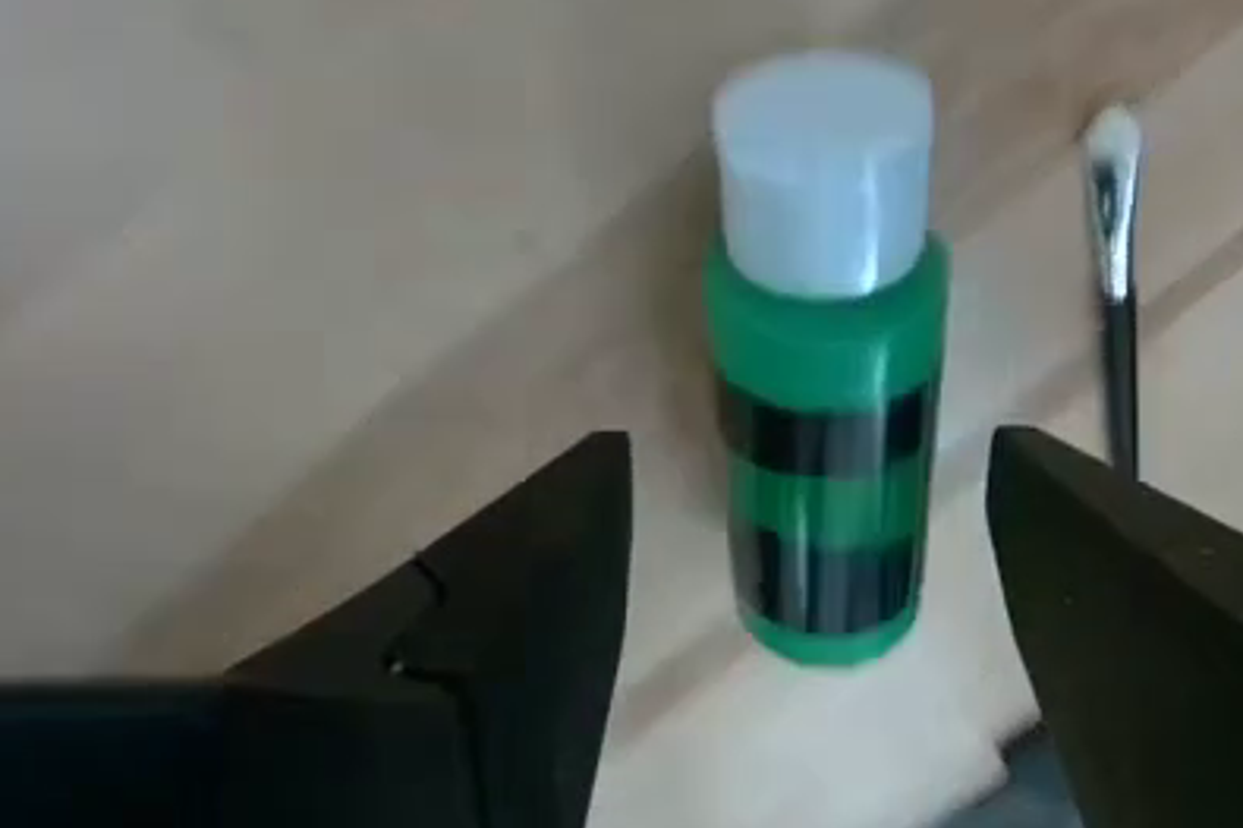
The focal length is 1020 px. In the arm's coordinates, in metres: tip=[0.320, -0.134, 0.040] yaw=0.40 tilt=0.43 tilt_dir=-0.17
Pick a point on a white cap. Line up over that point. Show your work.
White cap: pixel (822, 162)
Spot straight below the gripper: (753, 369)
Error right in the picture: about 0.008 m
Error up in the picture: about 0.027 m
Picture right, in the arm's axes = (cos(yaw), sin(yaw)) = (cos(0.40), sin(0.40)) = (0.921, 0.389)
Picture up, in the arm's axes = (-sin(yaw), cos(yaw)) = (-0.389, 0.921)
Move = error right * picture right + error up * picture up = 0.008 * (0.921, 0.389) + 0.027 * (-0.389, 0.921) = (-0.003, 0.028) m
New position = tip + move = (0.320, -0.134) + (-0.003, 0.028) = (0.317, -0.106) m
Length of the move = sqrt((-0.003)^2 + 0.028^2) = 0.028 m
Lined up to begin with (within 0.02 m)? 0.028 >= 0.02, so no
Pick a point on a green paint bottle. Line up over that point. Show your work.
Green paint bottle: pixel (822, 436)
Spot straight below the gripper: (753, 369)
Error right in the picture: about 0.007 m
Error up in the picture: about -0.008 m
Picture right, in the arm's axes = (cos(yaw), sin(yaw)) = (cos(0.40), sin(0.40)) = (0.921, 0.389)
Picture up, in the arm's axes = (-sin(yaw), cos(yaw)) = (-0.389, 0.921)
Move = error right * picture right + error up * picture up = 0.007 * (0.921, 0.389) + (-0.008) * (-0.389, 0.921) = (0.010, -0.005) m
New position = tip + move = (0.320, -0.134) + (0.010, -0.005) = (0.330, -0.139) m
Length of the move = sqrt(0.010^2 + (-0.005)^2) = 0.011 m
Lined up to begin with (within 0.02 m)? 0.011 < 0.02, so yes
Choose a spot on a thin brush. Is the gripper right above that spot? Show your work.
Thin brush: pixel (1112, 310)
Spot straight below the gripper: (753, 369)
Error right in the picture: about 0.083 m
Error up in the picture: about -0.027 m (measured parallel to the ground, though from here the point appears above the landing spot)
Picture right, in the arm's axes = (cos(yaw), sin(yaw)) = (cos(0.40), sin(0.40)) = (0.921, 0.389)
Picture up, in the arm's axes = (-sin(yaw), cos(yaw)) = (-0.389, 0.921)
Move = error right * picture right + error up * picture up = 0.083 * (0.921, 0.389) + (-0.027) * (-0.389, 0.921) = (0.087, 0.007) m
New position = tip + move = (0.320, -0.134) + (0.087, 0.007) = (0.407, -0.127) m
Length of the move = sqrt(0.087^2 + 0.007^2) = 0.087 m
Lined up (within 0.02 m)? 0.087 >= 0.02, so no
